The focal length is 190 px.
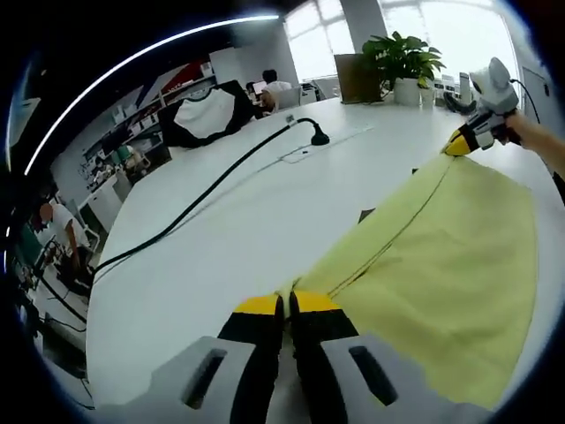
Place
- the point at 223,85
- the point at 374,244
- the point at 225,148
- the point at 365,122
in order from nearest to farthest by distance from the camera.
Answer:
the point at 374,244 → the point at 365,122 → the point at 225,148 → the point at 223,85

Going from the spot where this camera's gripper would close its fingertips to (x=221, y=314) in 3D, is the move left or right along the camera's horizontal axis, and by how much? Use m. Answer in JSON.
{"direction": "left", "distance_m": 0.051}

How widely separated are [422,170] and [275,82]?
2717 millimetres

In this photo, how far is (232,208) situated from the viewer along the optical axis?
9.46 inches

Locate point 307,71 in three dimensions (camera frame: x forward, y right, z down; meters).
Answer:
(3.059, 0.383, -2.844)

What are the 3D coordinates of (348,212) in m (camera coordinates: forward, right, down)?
(0.181, 0.059, 0.003)

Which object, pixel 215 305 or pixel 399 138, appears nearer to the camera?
pixel 215 305

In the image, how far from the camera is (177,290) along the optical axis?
148mm

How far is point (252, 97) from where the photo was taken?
2.681 meters

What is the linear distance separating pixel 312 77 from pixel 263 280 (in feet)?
13.195

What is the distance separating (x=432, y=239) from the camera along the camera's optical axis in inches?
4.53

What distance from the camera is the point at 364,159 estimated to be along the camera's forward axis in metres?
0.266

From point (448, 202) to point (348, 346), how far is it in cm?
17.7

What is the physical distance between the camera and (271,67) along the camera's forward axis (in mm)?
3798

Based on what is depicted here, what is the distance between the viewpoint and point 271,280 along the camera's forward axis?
0.142 metres

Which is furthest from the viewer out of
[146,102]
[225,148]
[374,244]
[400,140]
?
[146,102]

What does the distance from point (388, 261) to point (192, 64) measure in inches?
216.58

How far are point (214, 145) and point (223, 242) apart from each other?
54.8 centimetres

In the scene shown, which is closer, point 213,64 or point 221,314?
point 221,314

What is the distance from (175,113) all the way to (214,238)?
831 mm

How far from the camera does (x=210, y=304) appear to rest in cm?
13.2

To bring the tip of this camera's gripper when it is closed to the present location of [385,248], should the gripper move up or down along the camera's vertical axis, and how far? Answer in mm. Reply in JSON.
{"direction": "up", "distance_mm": 21}

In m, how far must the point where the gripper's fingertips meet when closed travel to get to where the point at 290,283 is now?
0.004

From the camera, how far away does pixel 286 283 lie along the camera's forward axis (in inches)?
5.06

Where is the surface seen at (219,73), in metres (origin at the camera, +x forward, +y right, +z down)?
(3.544, -1.776, -3.455)

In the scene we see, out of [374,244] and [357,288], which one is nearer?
[357,288]

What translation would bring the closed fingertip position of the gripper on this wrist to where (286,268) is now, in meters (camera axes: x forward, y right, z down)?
(0.024, 0.000, -0.002)
